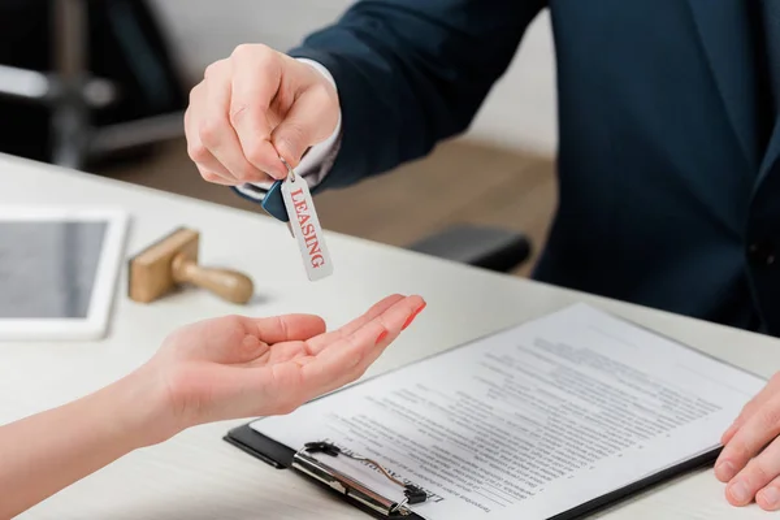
- Quick check: the key tag near column 306, row 225 wider than 1 centimeter? Answer yes or no.
- Yes
- How long is the wooden stamp near column 182, row 271, measured along its longest visible side? In centimeters, please.
- Roughly 10 centimeters
- How long is the key tag near column 306, row 225 physically? In centimeters, please.
- Roughly 9 centimeters
- I'd like to know which is nearer the camera: the clipboard metal clip near column 352, row 484 or the wooden stamp near column 182, row 271.
- The clipboard metal clip
